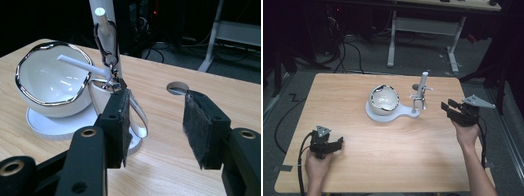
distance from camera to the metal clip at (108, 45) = 7 in
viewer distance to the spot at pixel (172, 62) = 66 in
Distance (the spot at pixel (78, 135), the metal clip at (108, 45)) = 5 in
